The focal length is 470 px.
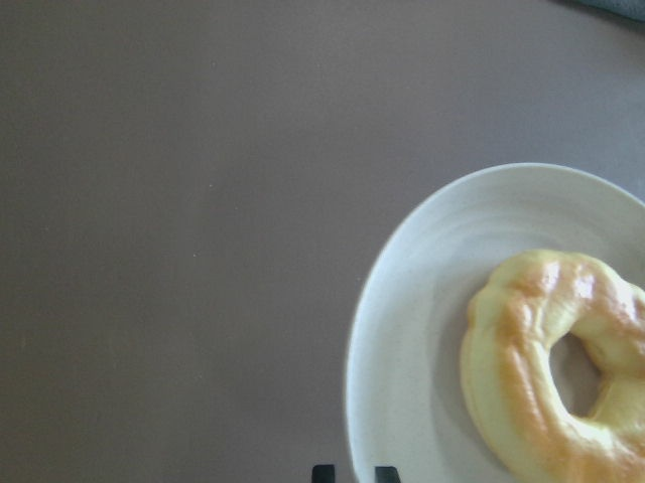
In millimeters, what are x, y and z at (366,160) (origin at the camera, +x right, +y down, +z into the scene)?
(29, -56, 312)

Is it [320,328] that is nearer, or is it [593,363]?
[593,363]

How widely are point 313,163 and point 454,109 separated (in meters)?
0.119

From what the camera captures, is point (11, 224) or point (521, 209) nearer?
point (521, 209)

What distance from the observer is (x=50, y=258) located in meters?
0.243

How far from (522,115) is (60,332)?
345 mm

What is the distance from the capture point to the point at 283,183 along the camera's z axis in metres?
0.292

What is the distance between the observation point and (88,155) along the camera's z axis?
25.5 centimetres

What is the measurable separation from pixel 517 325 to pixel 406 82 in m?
0.208

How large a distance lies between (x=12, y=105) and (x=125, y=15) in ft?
0.264

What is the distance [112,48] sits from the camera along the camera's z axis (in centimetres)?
26.5

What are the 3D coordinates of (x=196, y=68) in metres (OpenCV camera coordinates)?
(-0.076, -0.105, 0.281)

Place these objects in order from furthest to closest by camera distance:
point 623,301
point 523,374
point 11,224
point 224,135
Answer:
point 224,135
point 11,224
point 623,301
point 523,374

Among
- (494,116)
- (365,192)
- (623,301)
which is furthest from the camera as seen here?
(494,116)

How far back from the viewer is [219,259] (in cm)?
27.3

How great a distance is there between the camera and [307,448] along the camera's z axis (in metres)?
0.272

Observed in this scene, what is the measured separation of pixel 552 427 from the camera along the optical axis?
16.6 cm

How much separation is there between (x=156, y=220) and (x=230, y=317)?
0.069 metres

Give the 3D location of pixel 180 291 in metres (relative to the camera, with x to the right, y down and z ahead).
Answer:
(-0.080, 0.026, 0.264)

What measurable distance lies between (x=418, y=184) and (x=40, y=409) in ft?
0.833

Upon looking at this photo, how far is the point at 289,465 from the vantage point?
26.7 centimetres

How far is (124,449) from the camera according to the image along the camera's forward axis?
0.801ft

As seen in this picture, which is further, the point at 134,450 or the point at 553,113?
the point at 553,113
